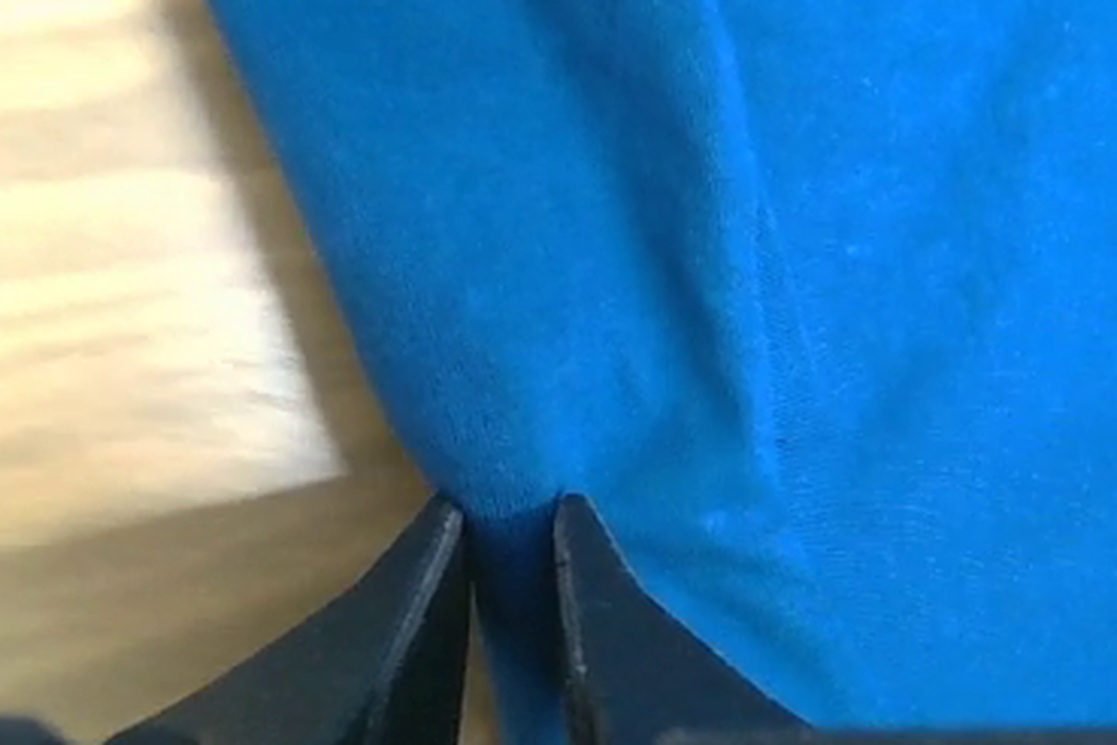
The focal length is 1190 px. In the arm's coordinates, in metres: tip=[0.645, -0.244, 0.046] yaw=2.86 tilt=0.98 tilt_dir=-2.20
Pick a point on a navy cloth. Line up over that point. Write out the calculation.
Navy cloth: at (833, 71)
Going straight down, the gripper lands at: (500, 514)
Error right in the image ≈ 0.057 m
Error up in the image ≈ 0.064 m
Image right, in the arm's axes = (cos(yaw), sin(yaw)) = (cos(2.86), sin(2.86)) = (-0.961, 0.278)
Image up, in the arm's axes = (-sin(yaw), cos(yaw)) = (-0.278, -0.961)
Move = error right × image right + error up × image up = 0.057 × (-0.961, 0.278) + 0.064 × (-0.278, -0.961) = (-0.073, -0.046) m
Target = tip + move = (0.645, -0.244) + (-0.073, -0.046) = (0.572, -0.290) m
Length of the move = √((-0.073)² + (-0.046)²) = 0.086 m
Already lined up (within 0.02 m)? 0.086 ≥ 0.02, so no
